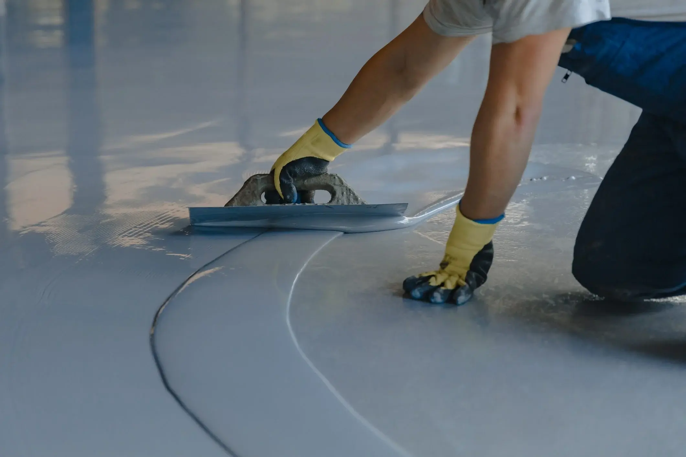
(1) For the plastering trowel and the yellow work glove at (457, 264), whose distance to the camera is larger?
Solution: the plastering trowel
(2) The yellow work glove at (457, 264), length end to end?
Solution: about 0.7 ft
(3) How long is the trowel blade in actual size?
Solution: about 1.6 ft
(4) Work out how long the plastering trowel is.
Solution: about 1.6 ft
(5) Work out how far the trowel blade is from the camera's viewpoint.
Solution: about 8.0 ft
